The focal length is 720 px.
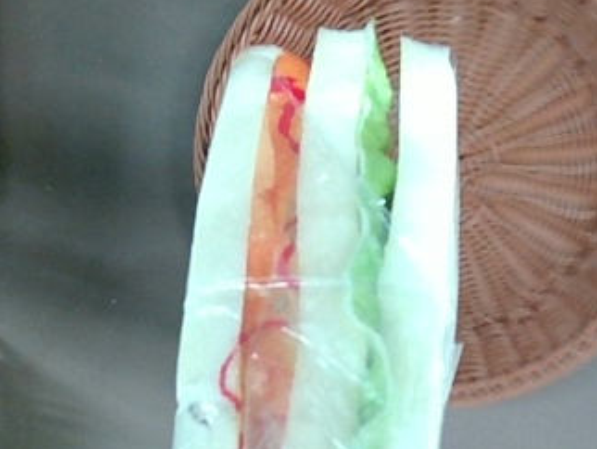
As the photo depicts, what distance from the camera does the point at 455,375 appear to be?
455mm

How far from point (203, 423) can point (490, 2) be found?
390 millimetres

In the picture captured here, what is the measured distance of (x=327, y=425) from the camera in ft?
0.35

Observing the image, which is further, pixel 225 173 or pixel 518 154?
pixel 518 154

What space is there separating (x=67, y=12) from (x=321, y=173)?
0.44 metres

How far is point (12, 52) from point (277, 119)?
1.471 ft

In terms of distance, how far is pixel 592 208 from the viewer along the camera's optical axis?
0.44 meters

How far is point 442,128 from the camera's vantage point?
14.6 centimetres

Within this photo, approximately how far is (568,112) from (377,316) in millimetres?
364

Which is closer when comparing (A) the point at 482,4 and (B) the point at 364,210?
(B) the point at 364,210

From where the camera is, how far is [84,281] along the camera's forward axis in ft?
1.84

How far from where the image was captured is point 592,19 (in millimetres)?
401

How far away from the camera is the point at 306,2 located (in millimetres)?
442

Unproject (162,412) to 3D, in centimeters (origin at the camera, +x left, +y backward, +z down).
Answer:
(10.6, -56.9, 14.8)

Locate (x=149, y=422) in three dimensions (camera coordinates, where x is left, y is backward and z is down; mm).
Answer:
(117, -574, 157)

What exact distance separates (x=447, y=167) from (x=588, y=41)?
1.062 feet

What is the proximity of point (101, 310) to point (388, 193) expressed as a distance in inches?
18.28

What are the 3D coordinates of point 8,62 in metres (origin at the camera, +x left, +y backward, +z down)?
(0.197, -0.539, -0.110)

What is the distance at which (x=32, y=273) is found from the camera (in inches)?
22.44

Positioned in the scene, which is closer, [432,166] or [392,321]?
[392,321]

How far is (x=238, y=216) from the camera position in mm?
129

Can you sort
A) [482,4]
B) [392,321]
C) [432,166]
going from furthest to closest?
[482,4]
[432,166]
[392,321]

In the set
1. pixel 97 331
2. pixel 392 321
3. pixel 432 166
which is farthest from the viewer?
pixel 97 331
